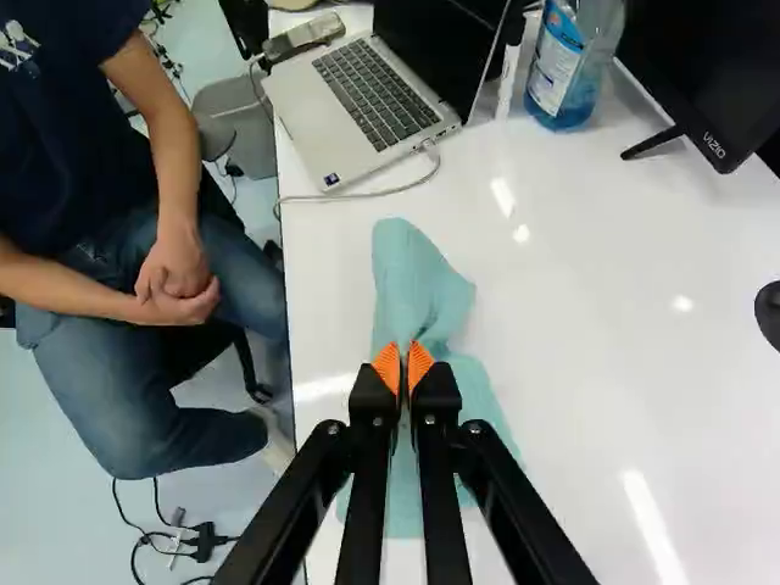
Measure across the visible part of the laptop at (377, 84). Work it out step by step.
Actual size ≈ 32.0 cm
Opposite edges: (286, 130), (501, 23)
Apparent size = √((501 - 286)² + (130 - 23)²) = 240 px
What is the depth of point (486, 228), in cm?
34.6
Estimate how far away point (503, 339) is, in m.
0.29
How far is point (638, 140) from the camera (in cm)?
36.9
